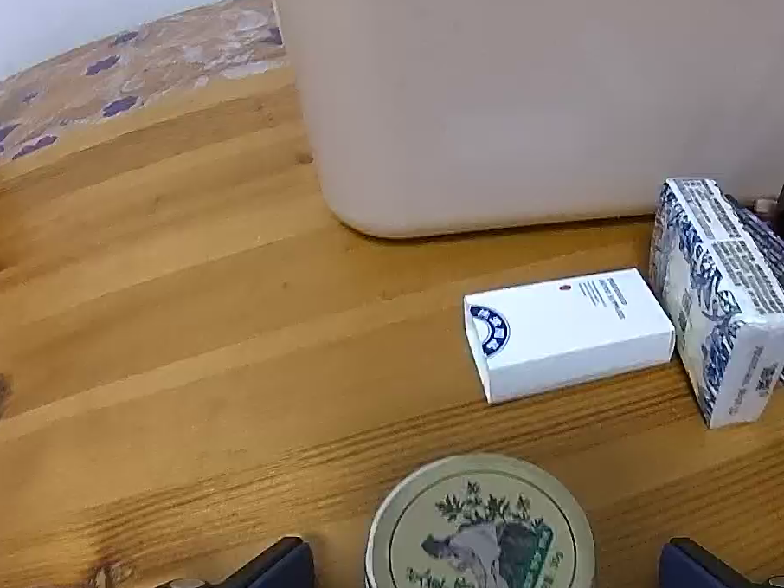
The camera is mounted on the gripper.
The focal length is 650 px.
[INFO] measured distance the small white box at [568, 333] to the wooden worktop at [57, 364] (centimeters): 18.5
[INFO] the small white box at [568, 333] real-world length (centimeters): 6.2
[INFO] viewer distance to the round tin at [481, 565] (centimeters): 14.1
